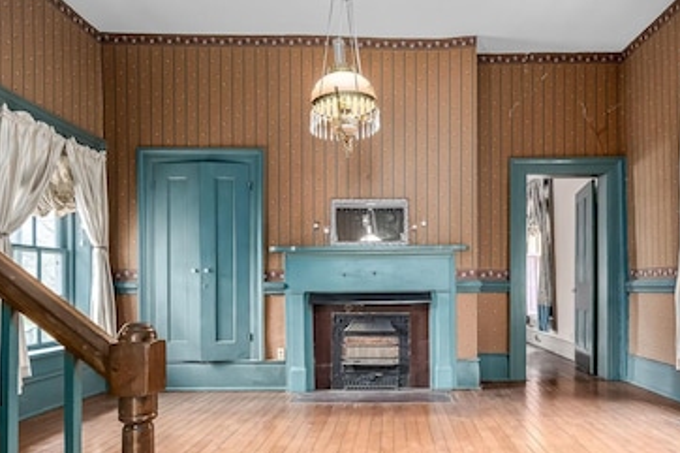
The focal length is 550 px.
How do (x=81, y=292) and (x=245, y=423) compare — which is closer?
(x=245, y=423)

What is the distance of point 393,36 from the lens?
18.4 feet

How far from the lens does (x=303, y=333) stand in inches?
201

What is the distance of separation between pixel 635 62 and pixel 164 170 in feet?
15.6

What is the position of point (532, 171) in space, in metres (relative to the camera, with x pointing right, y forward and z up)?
(2.06, 5.78, 0.57)

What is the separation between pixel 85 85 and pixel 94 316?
6.93ft

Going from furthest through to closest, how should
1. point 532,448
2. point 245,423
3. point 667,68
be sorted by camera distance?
point 667,68 → point 245,423 → point 532,448

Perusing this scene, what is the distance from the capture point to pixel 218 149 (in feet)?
18.6

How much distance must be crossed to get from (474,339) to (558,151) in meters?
2.22

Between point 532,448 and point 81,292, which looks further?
point 81,292

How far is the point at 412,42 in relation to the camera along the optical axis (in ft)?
18.4

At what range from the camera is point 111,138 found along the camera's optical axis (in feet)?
19.0

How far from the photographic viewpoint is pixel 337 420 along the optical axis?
4028mm

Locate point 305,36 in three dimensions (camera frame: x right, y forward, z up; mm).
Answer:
(-298, 5726, 1803)

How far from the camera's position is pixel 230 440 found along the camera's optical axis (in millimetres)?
3554

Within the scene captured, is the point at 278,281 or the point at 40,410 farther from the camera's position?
the point at 278,281

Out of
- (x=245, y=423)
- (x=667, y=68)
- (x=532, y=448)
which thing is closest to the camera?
(x=532, y=448)

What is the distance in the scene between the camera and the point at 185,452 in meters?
3.33

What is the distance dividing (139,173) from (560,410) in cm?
441

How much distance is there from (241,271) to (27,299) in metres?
4.32

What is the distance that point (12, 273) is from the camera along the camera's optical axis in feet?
3.85

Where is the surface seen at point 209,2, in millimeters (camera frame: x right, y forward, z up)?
(-1077, 5197, 1875)

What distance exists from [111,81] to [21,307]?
517 centimetres
